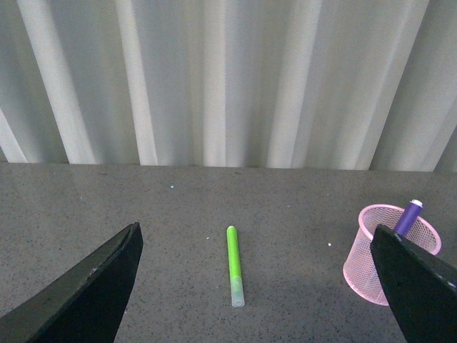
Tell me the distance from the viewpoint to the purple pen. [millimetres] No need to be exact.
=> 356mm
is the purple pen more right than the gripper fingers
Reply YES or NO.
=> YES
